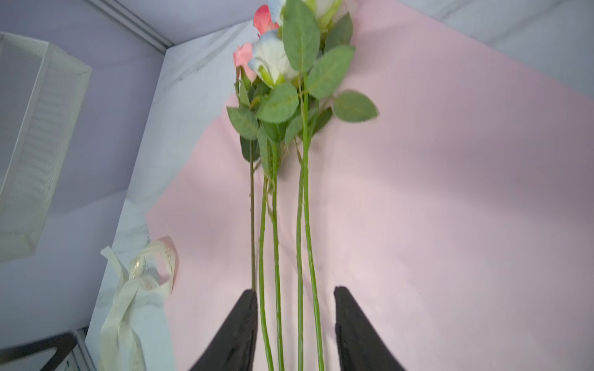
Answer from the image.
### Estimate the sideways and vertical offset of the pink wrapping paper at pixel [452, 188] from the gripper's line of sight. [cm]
Right: 13.7 centimetres / up: 0.2 centimetres

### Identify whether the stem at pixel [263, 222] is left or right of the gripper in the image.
Left

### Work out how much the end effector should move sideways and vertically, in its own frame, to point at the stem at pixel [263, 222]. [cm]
Left: 3.5 centimetres / down: 7.5 centimetres

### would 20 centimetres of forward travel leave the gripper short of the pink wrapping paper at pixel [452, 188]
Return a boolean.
False

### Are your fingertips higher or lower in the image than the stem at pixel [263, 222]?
Lower

